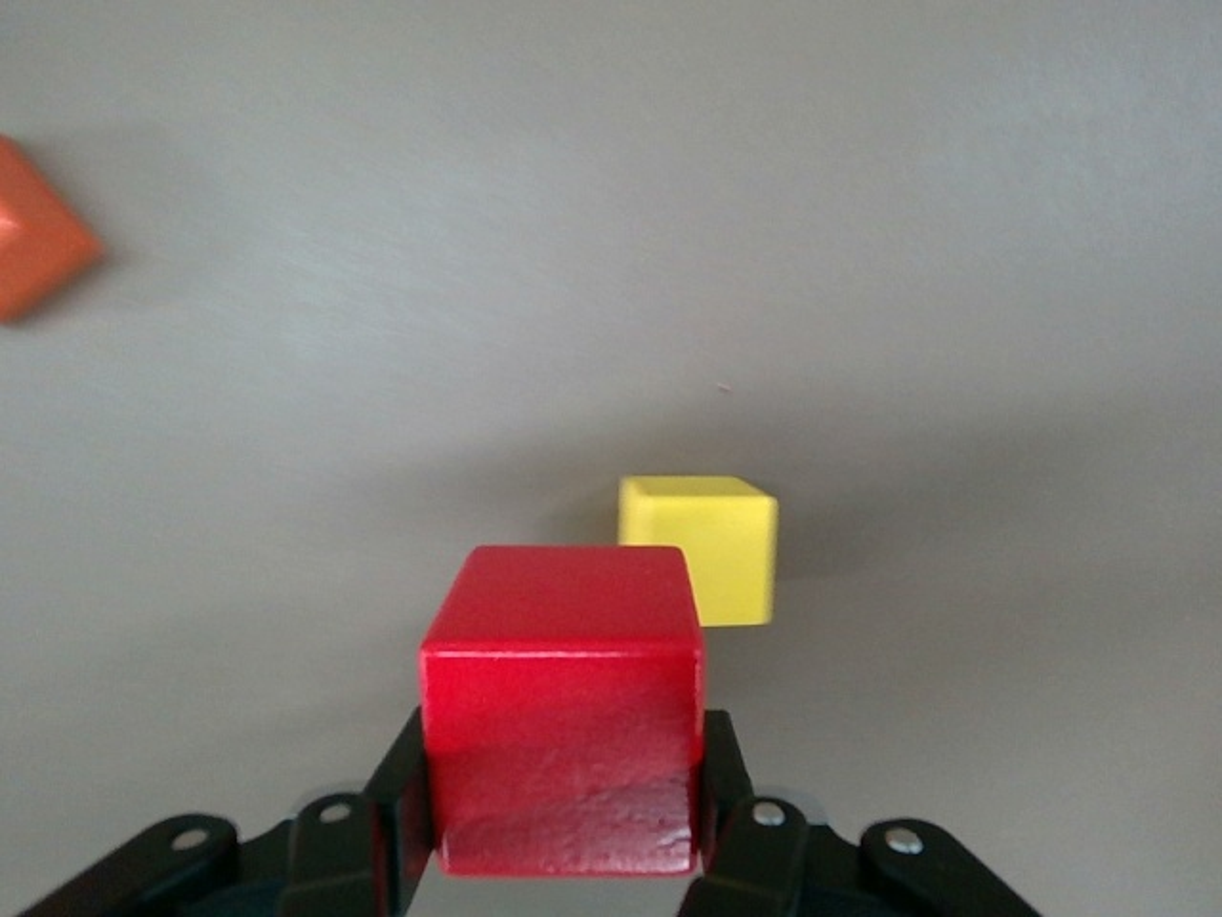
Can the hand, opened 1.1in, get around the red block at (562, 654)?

No

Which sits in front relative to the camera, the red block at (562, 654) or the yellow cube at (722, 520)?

red block

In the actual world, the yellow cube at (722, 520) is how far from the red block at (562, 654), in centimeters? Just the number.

14.1

